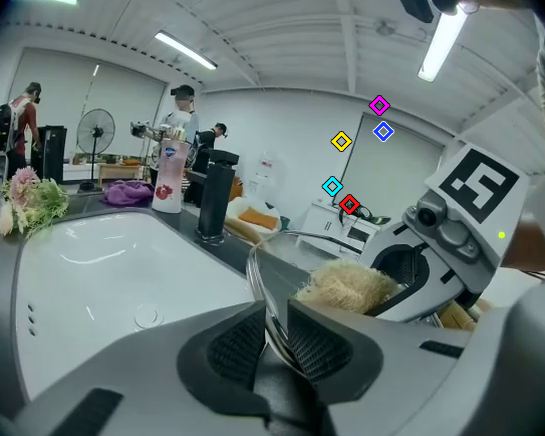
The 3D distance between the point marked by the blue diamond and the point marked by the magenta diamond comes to 0.49 m.
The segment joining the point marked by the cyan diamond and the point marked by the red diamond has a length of 0.68 m.
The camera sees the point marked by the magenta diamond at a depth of 2.06 m.
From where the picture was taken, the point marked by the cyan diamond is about 2.63 m away.
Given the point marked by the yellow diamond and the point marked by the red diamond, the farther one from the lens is the point marked by the yellow diamond.
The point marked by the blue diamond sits 2.18 m from the camera.
